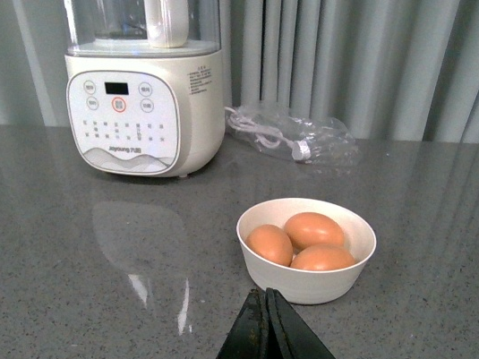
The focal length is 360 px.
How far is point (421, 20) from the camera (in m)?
0.598
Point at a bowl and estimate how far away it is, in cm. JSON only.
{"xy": [302, 286], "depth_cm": 27.4}
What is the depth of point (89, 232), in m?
0.395
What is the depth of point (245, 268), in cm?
34.0
